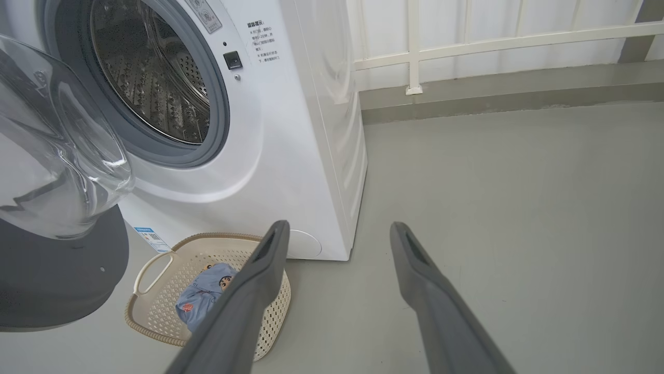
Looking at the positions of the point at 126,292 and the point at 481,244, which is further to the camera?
the point at 126,292

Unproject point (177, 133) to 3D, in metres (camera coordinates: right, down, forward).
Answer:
(-0.324, -0.111, 0.535)

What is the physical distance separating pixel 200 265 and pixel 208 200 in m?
0.172

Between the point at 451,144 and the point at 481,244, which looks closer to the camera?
the point at 481,244

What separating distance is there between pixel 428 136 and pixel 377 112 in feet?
0.771

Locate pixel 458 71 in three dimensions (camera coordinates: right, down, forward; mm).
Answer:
(541, -491, 1098)

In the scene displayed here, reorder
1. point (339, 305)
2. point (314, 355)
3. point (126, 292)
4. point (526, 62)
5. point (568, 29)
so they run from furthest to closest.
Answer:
point (526, 62) → point (568, 29) → point (126, 292) → point (339, 305) → point (314, 355)

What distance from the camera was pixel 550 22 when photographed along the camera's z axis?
85.6 centimetres

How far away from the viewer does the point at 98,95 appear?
0.445 meters

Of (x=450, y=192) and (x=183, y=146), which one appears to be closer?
(x=183, y=146)

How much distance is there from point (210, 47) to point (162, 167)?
11.02 inches

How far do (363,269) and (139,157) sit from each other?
497mm

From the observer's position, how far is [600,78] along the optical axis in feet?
2.819

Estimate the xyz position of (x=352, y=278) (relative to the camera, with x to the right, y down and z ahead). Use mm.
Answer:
(42, 190, 535)

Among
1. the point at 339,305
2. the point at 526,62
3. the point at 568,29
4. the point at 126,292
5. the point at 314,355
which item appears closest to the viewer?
the point at 314,355

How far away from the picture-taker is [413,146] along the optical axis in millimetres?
897

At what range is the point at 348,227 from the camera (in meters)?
0.545

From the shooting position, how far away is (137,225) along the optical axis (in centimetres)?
63.3

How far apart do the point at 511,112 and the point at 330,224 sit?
0.883 m

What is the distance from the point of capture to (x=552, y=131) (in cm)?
79.7

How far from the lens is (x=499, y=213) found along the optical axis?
0.587 meters

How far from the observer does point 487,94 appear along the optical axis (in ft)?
3.078

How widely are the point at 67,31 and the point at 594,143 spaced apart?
1208 millimetres
